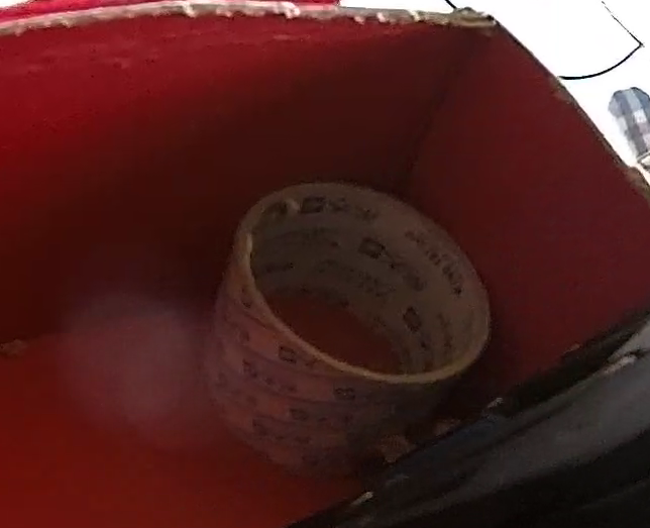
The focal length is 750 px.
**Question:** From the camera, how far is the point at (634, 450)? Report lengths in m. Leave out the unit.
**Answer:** 0.067

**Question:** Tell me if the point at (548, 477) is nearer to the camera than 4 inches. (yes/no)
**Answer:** Yes.

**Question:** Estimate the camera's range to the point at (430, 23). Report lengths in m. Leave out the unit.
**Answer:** 0.215

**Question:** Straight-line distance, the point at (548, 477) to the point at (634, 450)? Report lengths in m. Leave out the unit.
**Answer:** 0.011

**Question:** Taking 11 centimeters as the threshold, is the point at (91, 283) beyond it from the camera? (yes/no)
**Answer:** Yes.

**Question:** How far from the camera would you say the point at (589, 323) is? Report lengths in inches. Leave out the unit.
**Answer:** 8.3

